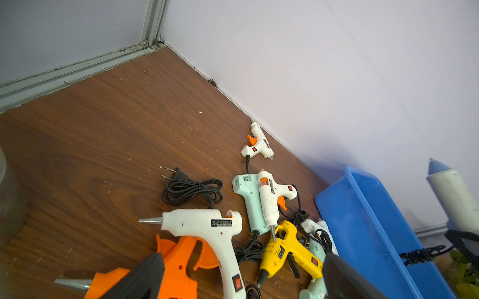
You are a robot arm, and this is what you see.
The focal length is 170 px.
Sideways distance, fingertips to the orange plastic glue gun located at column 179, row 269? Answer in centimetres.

7.0 centimetres left

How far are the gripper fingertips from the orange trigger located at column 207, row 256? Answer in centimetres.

approx. 13.4 centimetres

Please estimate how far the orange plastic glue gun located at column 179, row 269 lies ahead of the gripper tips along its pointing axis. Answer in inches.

approx. 2.3 inches

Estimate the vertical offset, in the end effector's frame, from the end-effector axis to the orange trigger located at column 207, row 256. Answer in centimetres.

10.4 centimetres down

